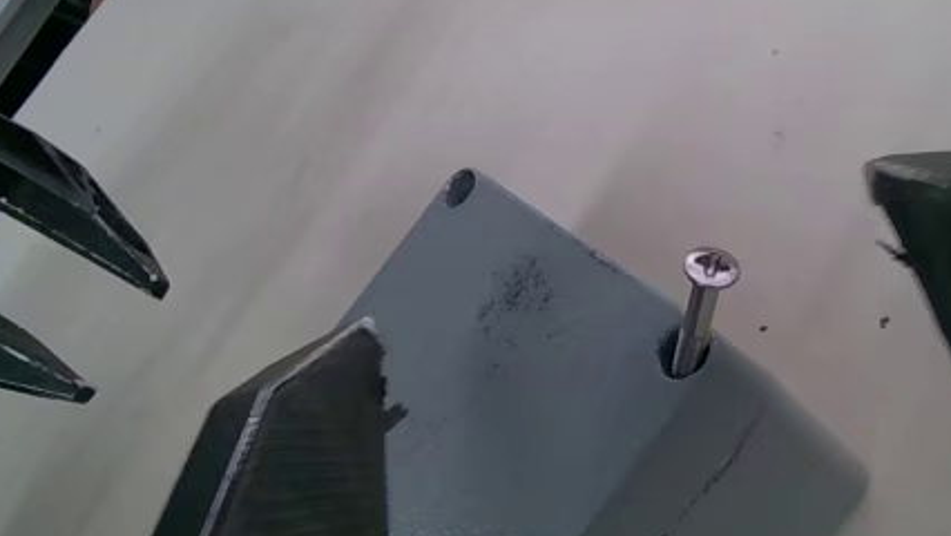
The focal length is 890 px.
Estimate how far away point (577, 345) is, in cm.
12.9
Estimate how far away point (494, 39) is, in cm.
26.5
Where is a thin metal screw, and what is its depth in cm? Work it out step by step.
Position in the image: (711, 266)
Edges: (670, 368), (719, 250)
Size in the image = sqrt((719 - 670)^2 + (368 - 250)^2) = 128 px
Physical size: about 1.7 cm
Depth = focal length * physical size / size in the image = 890 * 1.7 / 128 = 11.8 cm
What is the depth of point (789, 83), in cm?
18.7
